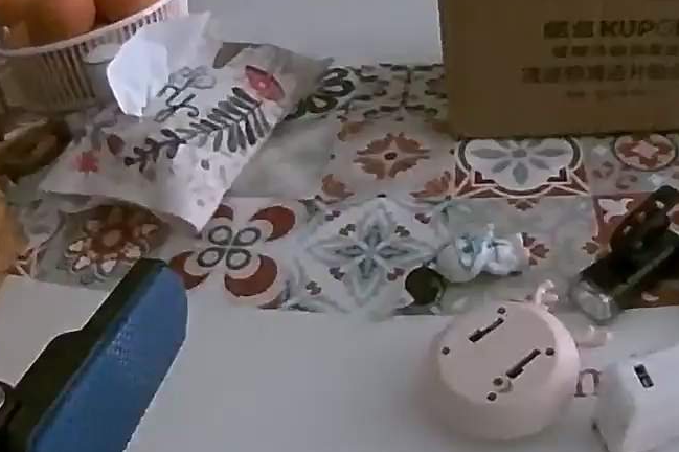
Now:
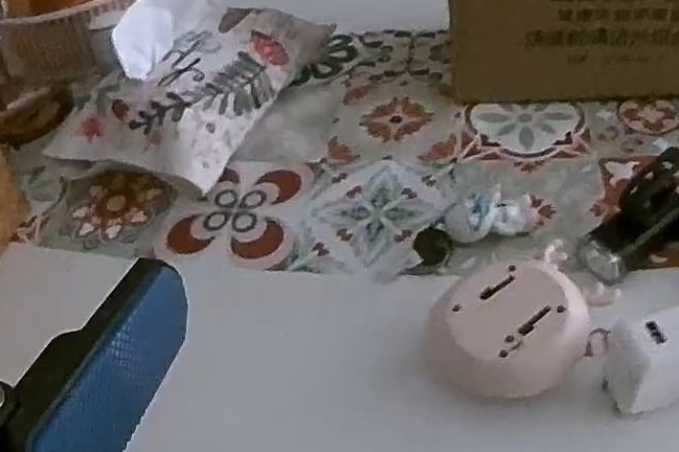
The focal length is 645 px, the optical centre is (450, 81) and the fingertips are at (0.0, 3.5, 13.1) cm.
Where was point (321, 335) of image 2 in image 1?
[315, 369]
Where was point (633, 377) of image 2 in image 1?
[622, 420]
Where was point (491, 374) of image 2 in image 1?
[480, 415]
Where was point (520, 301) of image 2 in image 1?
[509, 344]
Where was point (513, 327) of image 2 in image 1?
[502, 370]
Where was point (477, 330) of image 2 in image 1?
[466, 372]
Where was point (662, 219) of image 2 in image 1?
[655, 257]
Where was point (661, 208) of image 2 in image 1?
[654, 247]
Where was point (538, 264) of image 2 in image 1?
[528, 305]
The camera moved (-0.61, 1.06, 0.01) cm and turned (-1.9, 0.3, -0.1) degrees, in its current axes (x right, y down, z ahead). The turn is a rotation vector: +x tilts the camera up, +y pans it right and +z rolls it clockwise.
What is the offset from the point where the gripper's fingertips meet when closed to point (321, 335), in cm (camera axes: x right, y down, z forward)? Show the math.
In image 1: (315, 369)
Lens distortion: too large to triangulate
Depth by eye ≈ 30.5 cm
Right of the camera ≈ -6.5 cm
Down from the camera ≈ 12.9 cm
Offset = (right, down, depth) - fingertips = (-6.5, 12.9, 30.5) - (0.0, 3.5, 13.1) = (-6.5, 9.4, 17.4) cm
Would closing now pinch that exact spot? no
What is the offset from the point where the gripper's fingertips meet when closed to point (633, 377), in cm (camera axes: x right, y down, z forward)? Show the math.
In image 1: (622, 420)
Lens distortion: too large to triangulate
Depth by eye ≈ 24.0 cm
Right of the camera ≈ 7.6 cm
Down from the camera ≈ 12.3 cm
Offset = (right, down, depth) - fingertips = (7.6, 12.3, 24.0) - (0.0, 3.5, 13.1) = (7.6, 8.8, 10.9) cm
Would closing now pinch that exact spot? no
